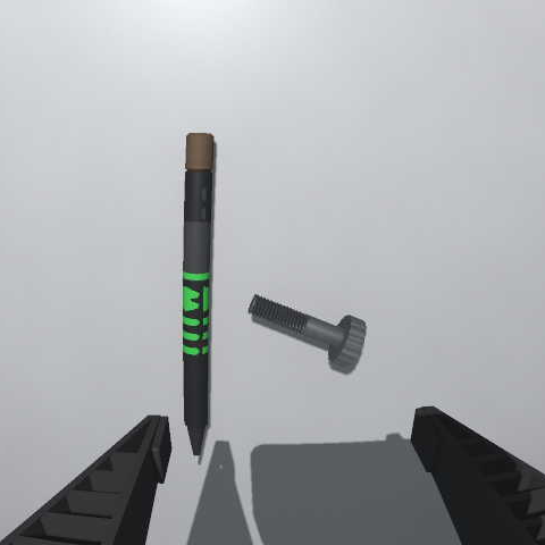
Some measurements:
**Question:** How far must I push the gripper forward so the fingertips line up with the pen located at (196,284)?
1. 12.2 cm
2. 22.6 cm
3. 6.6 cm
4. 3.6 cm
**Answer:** 3.

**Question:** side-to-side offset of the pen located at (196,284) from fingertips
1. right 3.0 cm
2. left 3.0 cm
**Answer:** 2.

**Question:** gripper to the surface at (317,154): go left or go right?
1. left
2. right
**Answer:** 2.

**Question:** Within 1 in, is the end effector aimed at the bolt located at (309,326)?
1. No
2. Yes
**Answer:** 2.

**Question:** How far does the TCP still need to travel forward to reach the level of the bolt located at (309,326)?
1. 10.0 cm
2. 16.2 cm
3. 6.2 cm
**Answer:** 3.

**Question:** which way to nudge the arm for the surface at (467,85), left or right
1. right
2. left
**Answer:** 1.

